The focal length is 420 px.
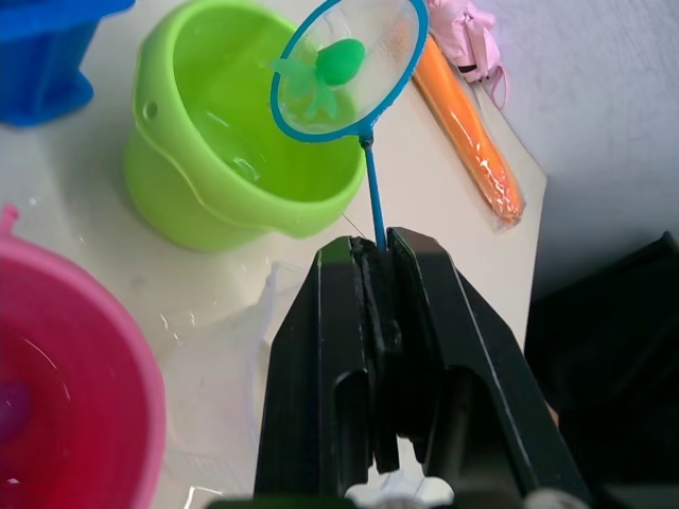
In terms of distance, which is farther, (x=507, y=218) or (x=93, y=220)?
(x=507, y=218)

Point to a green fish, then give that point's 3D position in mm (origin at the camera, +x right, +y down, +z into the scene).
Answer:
(336, 62), at (-1, -77, 168)

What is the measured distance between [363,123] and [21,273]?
0.402 feet

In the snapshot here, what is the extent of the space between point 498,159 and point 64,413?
543 mm

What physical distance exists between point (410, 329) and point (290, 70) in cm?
14.8

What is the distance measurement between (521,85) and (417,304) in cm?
70.1

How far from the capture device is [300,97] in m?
0.175

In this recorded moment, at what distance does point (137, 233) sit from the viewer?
0.221 metres

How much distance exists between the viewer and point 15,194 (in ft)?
0.629

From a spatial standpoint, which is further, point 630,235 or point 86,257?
point 630,235

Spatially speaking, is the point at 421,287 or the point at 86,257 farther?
the point at 86,257

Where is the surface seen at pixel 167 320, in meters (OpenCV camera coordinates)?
(-0.091, 0.037, 0.218)

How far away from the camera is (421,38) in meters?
0.155

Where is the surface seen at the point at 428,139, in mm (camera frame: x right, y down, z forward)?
(102, -129, 479)

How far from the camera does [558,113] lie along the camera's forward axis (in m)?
0.668

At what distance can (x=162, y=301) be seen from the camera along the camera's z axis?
0.719ft

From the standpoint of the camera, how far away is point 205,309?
0.234 m

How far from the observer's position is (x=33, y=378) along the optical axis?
15.6cm
